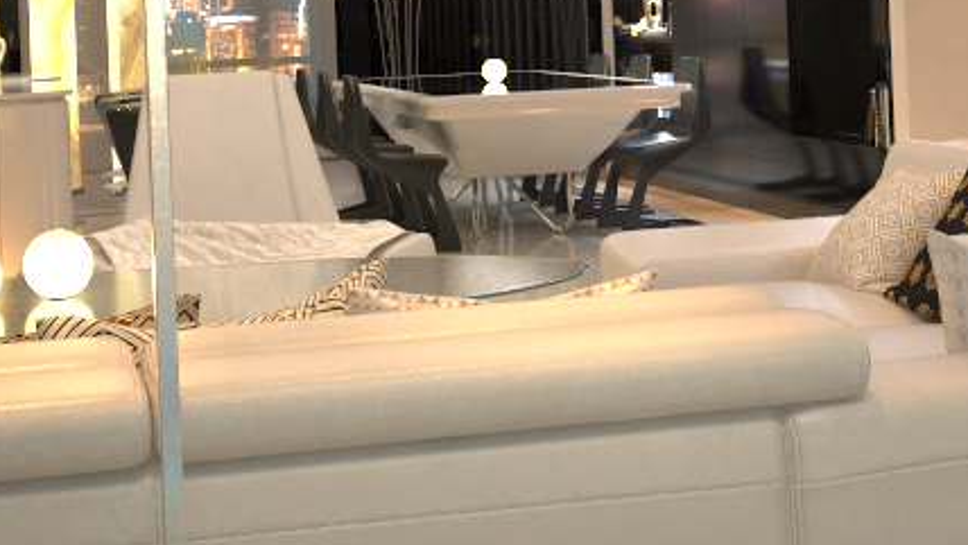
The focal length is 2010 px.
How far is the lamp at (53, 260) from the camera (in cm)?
425.5
